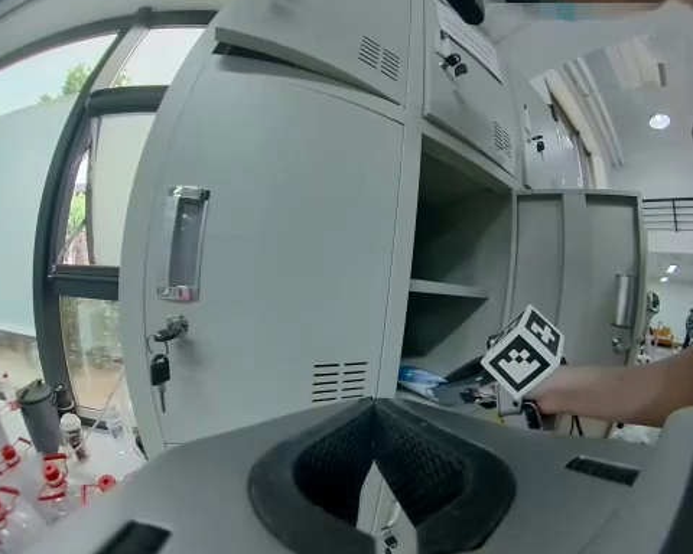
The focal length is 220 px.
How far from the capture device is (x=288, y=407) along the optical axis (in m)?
0.221

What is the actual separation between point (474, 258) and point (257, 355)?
0.488 meters

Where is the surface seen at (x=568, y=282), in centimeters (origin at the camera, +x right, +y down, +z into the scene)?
(39.1, 0.0, 27.6)

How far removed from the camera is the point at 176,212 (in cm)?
18.2

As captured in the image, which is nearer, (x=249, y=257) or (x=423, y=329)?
(x=249, y=257)

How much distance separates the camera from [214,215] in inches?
7.73

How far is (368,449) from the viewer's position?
8.3 centimetres

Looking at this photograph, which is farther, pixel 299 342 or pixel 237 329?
pixel 299 342

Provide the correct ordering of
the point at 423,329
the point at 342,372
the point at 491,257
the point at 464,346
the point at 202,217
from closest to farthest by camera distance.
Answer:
the point at 202,217, the point at 342,372, the point at 491,257, the point at 464,346, the point at 423,329

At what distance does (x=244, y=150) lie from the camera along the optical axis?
0.667 feet

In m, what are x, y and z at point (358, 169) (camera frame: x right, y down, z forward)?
(0.013, -0.127, 0.246)

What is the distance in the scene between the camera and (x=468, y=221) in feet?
1.616

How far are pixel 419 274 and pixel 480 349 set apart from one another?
30.2 centimetres

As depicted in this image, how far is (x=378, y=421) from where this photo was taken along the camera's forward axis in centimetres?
8.6

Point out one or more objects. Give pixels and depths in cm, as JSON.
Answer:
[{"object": "packet", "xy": [423, 380], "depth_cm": 32.6}]

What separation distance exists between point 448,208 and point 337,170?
443 mm

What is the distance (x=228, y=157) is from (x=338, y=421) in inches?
9.63

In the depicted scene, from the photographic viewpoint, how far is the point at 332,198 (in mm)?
237
